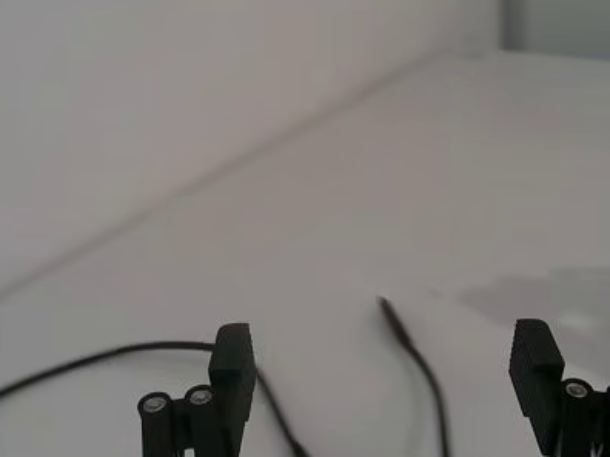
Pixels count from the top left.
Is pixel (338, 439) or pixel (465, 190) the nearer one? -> In the comparison between pixel (338, 439) and pixel (465, 190), the closer to the camera is pixel (338, 439).
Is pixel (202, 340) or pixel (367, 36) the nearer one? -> In the comparison between pixel (202, 340) and pixel (367, 36), the closer to the camera is pixel (202, 340).
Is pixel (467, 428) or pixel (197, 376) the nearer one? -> In the comparison between pixel (467, 428) and pixel (197, 376), the closer to the camera is pixel (467, 428).
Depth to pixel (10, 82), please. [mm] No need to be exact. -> In camera coordinates, pixel (10, 82) has a depth of 414 mm.
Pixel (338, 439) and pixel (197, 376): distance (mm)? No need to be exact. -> Pixel (197, 376) lies at a distance from pixel (338, 439) of about 99 mm.
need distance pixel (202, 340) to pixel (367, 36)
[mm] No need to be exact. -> Measured in 3D, the distance from pixel (202, 340) to pixel (367, 36) is 420 mm.
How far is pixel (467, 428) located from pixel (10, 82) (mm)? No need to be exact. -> The 3D distance between pixel (467, 428) and pixel (10, 82) comes to 353 mm.
